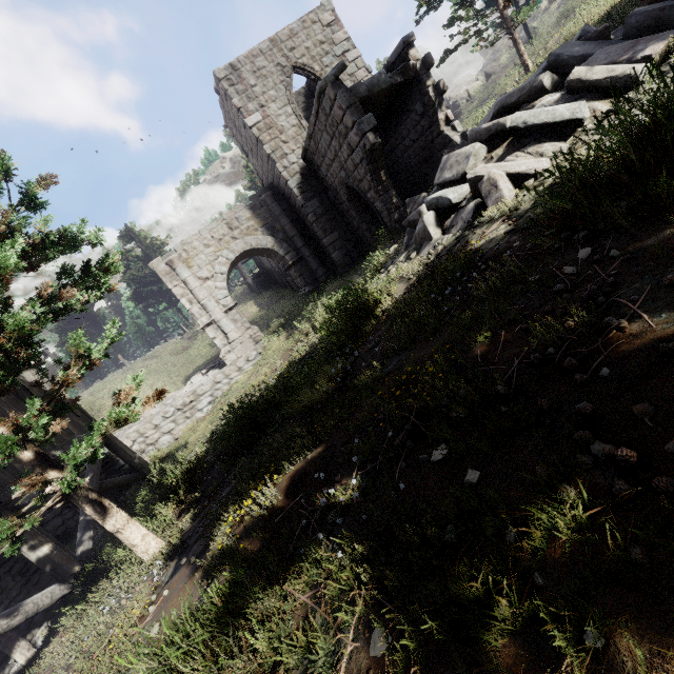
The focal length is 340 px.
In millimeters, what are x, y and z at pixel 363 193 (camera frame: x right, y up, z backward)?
(951, 5089, -11930)

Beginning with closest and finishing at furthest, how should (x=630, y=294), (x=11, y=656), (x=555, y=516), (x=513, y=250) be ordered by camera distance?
(x=555, y=516) → (x=630, y=294) → (x=513, y=250) → (x=11, y=656)

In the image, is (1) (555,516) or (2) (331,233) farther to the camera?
(2) (331,233)

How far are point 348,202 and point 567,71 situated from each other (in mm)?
8207

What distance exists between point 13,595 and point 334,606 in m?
11.2

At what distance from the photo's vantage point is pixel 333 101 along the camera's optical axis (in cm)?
975

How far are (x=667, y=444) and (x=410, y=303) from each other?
356cm

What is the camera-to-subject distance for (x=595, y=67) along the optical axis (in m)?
5.26

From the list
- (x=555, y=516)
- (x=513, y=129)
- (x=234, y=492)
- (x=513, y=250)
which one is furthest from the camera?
(x=513, y=129)

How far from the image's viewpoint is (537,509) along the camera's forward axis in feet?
4.61

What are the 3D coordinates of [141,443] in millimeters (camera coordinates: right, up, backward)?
(-8904, -4872, -15359)

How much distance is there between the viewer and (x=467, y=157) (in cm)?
684

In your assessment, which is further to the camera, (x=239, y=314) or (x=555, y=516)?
(x=239, y=314)

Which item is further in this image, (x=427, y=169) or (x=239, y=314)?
(x=239, y=314)

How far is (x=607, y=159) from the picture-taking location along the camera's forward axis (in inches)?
129

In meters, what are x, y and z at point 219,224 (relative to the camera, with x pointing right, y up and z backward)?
(-5.82, 5.56, -16.70)

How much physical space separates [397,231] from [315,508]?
10.5 meters

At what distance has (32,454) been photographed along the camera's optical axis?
16.9 feet

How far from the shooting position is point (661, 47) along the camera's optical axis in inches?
190

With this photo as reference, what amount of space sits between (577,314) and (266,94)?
1646cm

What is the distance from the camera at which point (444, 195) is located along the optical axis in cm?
667

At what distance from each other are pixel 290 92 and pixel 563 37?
468 inches

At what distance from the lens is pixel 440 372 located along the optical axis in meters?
2.89
